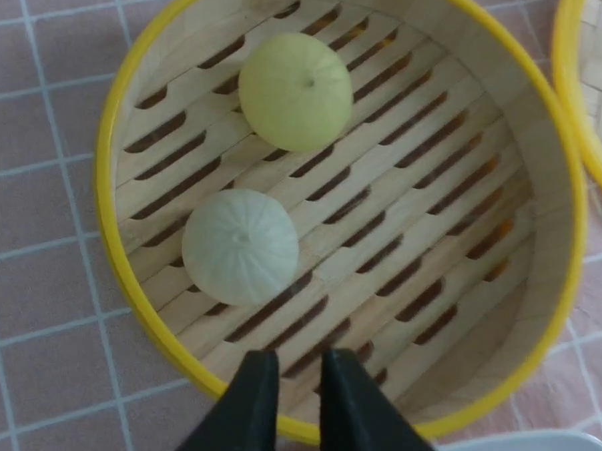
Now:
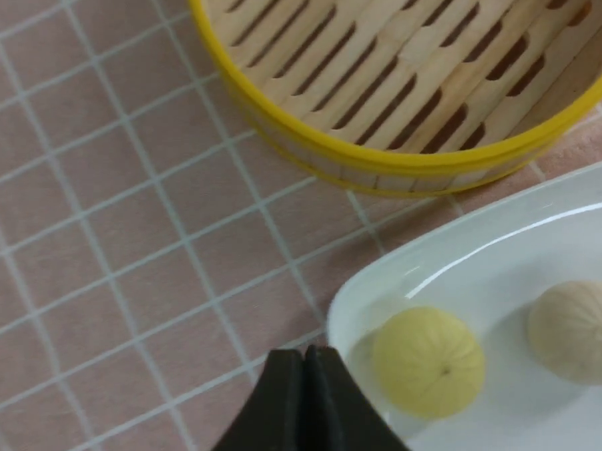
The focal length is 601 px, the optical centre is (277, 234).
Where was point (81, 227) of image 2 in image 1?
out of view
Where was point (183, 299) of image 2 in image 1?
out of view
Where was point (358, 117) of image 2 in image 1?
[255, 334]
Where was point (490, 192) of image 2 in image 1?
hidden
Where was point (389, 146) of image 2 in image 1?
[283, 373]
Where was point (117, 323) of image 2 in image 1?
out of view
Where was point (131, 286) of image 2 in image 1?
out of view
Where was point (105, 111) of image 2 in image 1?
out of view
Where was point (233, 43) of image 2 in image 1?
[129, 215]
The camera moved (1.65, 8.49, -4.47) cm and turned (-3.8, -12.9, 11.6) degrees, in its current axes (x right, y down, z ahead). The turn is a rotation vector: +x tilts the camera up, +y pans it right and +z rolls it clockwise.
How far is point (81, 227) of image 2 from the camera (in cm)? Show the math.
In image 1: out of view, so can't triangulate
Depth by eye ≈ 35.7 cm
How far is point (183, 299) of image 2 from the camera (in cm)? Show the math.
In image 1: out of view, so can't triangulate
Depth by eye ≈ 34.6 cm
